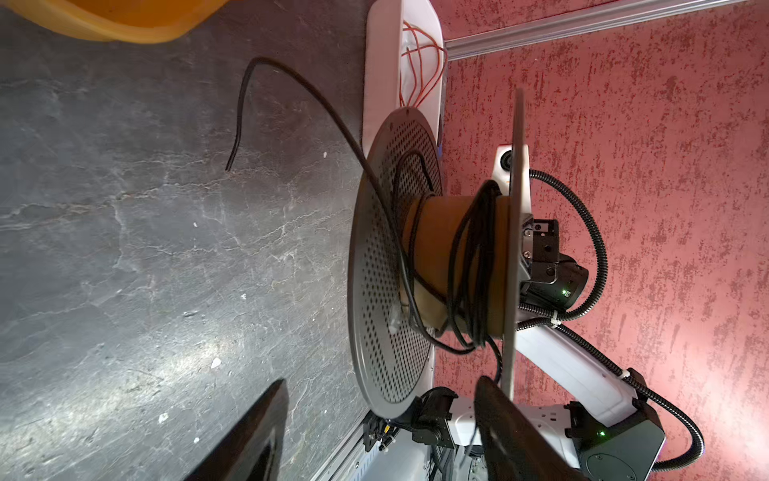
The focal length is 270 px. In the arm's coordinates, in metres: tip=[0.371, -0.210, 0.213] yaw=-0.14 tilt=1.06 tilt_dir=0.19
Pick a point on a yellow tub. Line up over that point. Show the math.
Yellow tub: pixel (142, 25)
Where the gripper would land: (135, 288)
Error right in the picture ≈ -0.002 m
Error up in the picture ≈ 0.141 m
Picture right, in the arm's axes = (cos(yaw), sin(yaw)) = (cos(-0.14), sin(-0.14)) = (0.990, -0.140)
Picture up, in the arm's axes = (-sin(yaw), cos(yaw)) = (0.140, 0.990)
Move = error right × picture right + error up × picture up = -0.002 × (0.990, -0.140) + 0.141 × (0.140, 0.990) = (0.018, 0.140) m
New position = tip + move = (0.371, -0.210) + (0.018, 0.140) = (0.389, -0.070) m
Distance to move = √(0.018² + 0.140²) = 0.141 m
Lined up before the move (within 0.02 m)? 0.141 ≥ 0.02, so no
